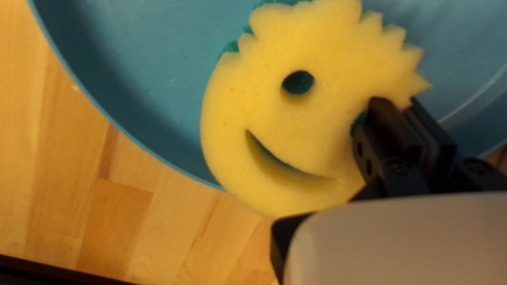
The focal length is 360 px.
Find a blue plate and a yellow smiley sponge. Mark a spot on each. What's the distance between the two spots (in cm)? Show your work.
Blue plate: pixel (142, 11), depth ≈ 16.4 cm
Yellow smiley sponge: pixel (316, 59), depth ≈ 14.4 cm
Difference across the image ≈ 8.1 cm
Depth difference = 16.4 - 14.4 = 2.0 cm
Distance = sqrt(difference across the image^2 + depth difference^2) = sqrt(8.1^2 + 2.0^2) = 8.3 cm
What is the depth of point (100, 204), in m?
0.228
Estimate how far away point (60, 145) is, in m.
0.204
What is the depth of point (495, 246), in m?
0.067
